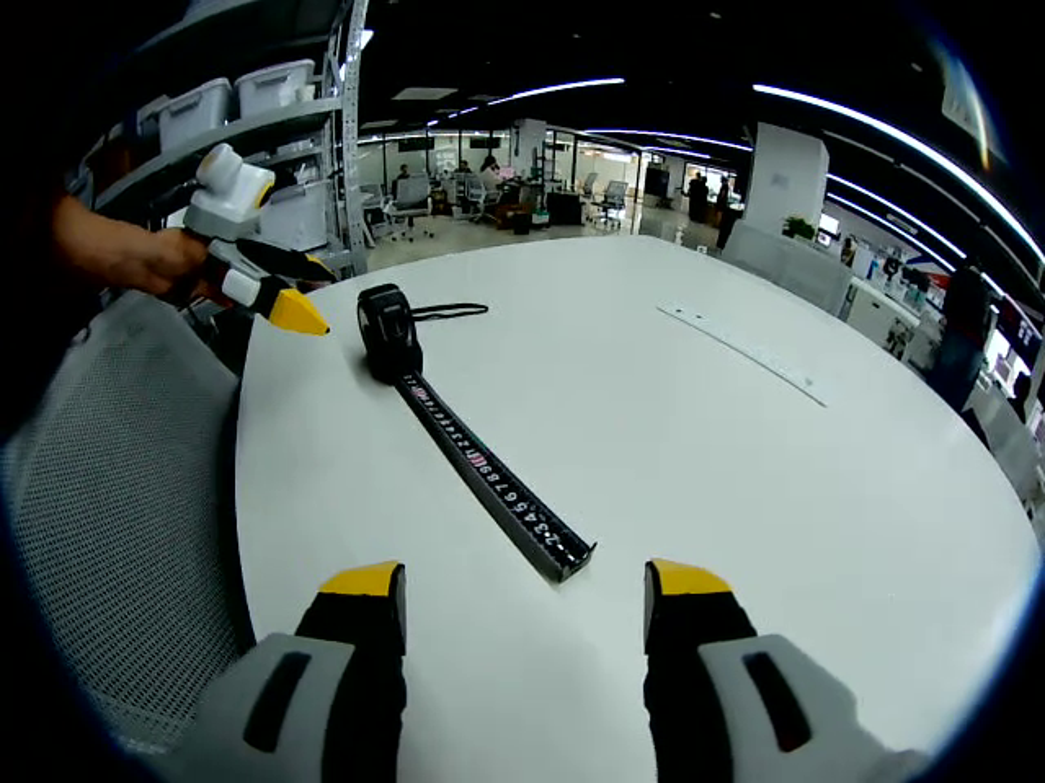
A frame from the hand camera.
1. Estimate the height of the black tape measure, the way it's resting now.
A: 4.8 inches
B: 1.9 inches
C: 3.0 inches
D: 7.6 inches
C
